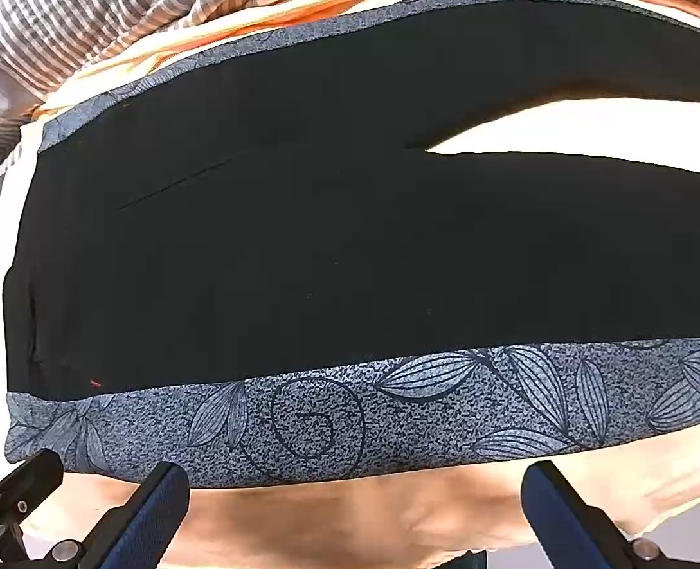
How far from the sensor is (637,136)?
8.26 inches

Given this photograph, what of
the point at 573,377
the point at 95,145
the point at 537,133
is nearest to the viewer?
the point at 573,377

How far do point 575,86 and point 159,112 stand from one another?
31.0cm

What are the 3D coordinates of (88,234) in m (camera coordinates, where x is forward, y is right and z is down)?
(0.236, -0.186, -0.043)

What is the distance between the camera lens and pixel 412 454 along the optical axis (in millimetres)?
183

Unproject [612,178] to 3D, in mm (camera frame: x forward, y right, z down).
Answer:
(198, 159, -72)

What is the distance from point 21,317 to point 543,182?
37.7cm

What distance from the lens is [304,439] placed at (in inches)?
7.71

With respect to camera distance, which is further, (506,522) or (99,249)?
(99,249)

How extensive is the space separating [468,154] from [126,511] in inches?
9.07

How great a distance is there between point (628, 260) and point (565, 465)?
0.118 meters

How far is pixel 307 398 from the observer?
19.7 cm

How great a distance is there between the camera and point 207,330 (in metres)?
0.214

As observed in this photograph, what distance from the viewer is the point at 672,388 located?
157 millimetres

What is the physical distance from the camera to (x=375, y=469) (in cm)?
18.7

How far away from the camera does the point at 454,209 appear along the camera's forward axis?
20.6cm

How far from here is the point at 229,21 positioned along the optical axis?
0.293 m

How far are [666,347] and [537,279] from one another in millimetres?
87

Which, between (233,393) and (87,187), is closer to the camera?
(233,393)

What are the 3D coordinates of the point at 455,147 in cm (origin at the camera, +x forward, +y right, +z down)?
(23.3, 6.5, -8.8)

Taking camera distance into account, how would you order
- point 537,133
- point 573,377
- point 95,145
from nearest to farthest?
point 573,377, point 537,133, point 95,145

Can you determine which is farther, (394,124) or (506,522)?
(394,124)

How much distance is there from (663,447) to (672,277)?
9.8 centimetres
